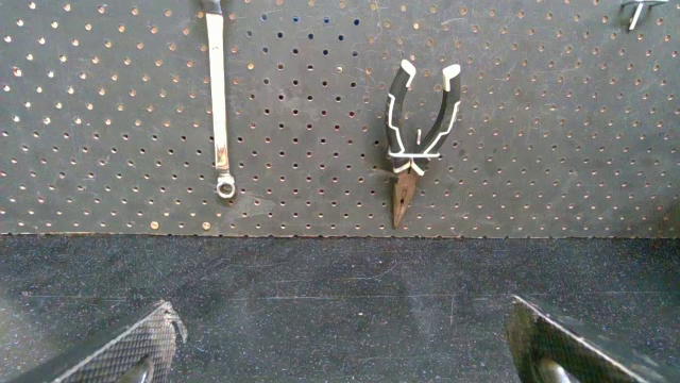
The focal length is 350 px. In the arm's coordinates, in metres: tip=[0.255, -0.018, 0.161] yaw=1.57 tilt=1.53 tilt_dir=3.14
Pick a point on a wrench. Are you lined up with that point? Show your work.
Wrench: pixel (218, 97)
Where the gripper would land, going straight down: below the image
Offset right in the image ~ -0.113 m
Offset up in the image ~ 0.223 m
Image right, in the arm's axes = (cos(yaw), sin(yaw)) = (cos(1.57), sin(1.57)) = (0.001, 1.000)
Image up, in the arm's axes = (-sin(yaw), cos(yaw)) = (-1.000, 0.001)
Move = offset right * image right + offset up * image up = -0.113 * (0.001, 1.000) + 0.223 * (-1.000, 0.001) = (-0.223, -0.113) m
Target = tip + move = (0.255, -0.018) + (-0.223, -0.113) = (0.032, -0.131) m
Length of the move = sqrt((-0.223)**2 + (-0.113)**2) = 0.250 m
Lined up (within 0.02 m)? 0.250 >= 0.02, so no
